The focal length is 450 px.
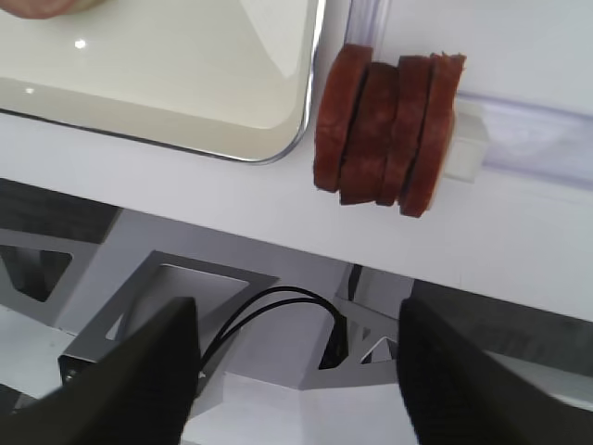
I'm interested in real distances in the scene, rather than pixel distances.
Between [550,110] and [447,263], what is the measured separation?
0.10 meters

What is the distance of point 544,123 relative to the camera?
0.21 m

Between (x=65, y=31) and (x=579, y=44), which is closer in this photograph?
(x=579, y=44)

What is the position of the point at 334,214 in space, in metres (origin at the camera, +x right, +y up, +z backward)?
(0.020, -0.003, -0.256)

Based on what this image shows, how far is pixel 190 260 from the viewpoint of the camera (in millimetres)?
528

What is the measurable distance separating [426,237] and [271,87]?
0.12 m

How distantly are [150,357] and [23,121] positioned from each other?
0.791 feet

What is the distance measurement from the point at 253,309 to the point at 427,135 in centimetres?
30.4

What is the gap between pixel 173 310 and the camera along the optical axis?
0.353 feet

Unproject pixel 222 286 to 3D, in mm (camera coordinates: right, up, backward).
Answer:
(-84, -86, -497)

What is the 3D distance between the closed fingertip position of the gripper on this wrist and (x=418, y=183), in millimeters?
80

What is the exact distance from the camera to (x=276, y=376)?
43.8 centimetres

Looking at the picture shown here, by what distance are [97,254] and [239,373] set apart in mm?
227

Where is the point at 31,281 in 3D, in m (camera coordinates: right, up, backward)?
(-0.276, -0.075, -0.470)

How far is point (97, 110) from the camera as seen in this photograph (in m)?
0.24

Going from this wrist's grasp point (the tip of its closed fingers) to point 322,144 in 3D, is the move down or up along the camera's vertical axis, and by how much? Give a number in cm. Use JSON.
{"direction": "up", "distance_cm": 5.6}

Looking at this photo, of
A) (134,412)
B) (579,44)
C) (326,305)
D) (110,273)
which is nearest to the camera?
(134,412)

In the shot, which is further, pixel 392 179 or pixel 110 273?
pixel 110 273

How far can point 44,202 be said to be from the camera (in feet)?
1.64

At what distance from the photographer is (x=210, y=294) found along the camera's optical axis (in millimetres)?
490

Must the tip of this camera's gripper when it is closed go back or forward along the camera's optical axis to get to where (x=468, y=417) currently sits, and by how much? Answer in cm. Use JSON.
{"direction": "back", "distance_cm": 4.4}

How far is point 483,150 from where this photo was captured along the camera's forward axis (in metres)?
0.18

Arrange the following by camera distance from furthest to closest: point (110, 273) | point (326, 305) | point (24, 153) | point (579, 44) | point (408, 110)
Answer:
point (110, 273)
point (326, 305)
point (24, 153)
point (579, 44)
point (408, 110)

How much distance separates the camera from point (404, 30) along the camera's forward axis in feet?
0.67

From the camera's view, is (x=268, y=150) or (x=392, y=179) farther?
(x=268, y=150)

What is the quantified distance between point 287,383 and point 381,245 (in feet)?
0.77

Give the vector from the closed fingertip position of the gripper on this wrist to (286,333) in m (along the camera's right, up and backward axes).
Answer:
(-0.013, -0.097, -0.352)
